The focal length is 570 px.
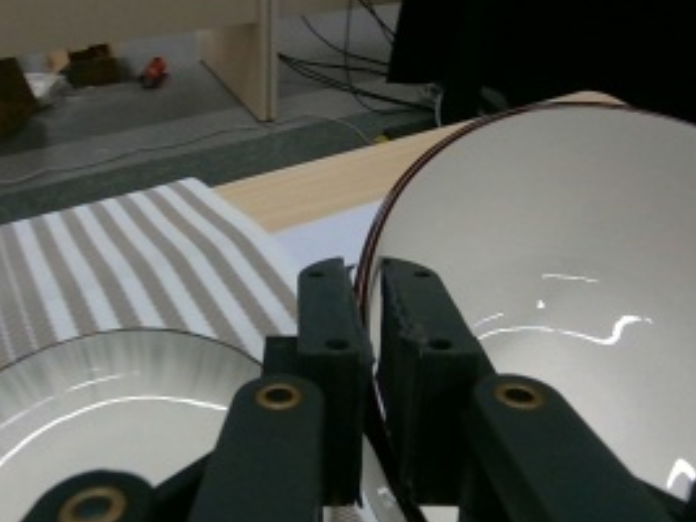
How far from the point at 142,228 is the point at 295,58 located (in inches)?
77.45

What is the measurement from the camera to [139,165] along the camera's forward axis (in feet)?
5.304

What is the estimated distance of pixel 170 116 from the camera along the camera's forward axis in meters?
1.849

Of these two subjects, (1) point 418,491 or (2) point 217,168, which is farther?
(2) point 217,168

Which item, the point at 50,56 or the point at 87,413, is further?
the point at 50,56

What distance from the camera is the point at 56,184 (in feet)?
4.973

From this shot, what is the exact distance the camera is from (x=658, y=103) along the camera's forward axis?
1273 millimetres

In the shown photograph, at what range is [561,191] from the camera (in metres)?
0.132

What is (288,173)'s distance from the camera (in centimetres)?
49.6

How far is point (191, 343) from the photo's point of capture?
28.3 centimetres

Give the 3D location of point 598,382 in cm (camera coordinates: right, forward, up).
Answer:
(6.4, 14.8, -3.1)

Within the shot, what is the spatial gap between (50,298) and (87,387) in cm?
8.4

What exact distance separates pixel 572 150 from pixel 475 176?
0.025m

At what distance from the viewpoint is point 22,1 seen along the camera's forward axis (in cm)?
128.7

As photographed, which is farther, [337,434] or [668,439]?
[668,439]

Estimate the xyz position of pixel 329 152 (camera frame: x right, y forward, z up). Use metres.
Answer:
(-0.058, 1.753, 0.334)

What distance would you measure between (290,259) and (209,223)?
0.256 feet

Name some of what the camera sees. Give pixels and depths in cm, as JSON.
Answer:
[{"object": "bowl", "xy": [626, 332], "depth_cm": 14.9}]
